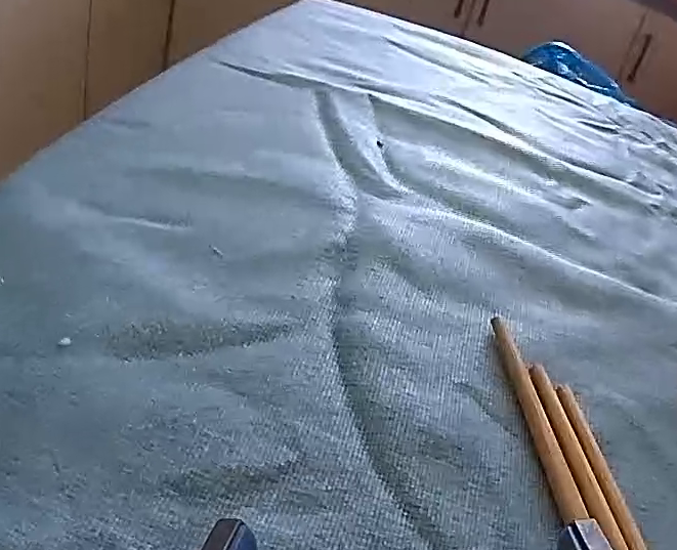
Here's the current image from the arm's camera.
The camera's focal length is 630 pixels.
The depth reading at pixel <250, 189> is 25.6 cm.
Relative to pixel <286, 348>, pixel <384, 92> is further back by 18.8 cm.
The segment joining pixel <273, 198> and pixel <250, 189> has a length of 1.1 cm.
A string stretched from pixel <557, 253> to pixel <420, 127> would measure 11.5 cm.
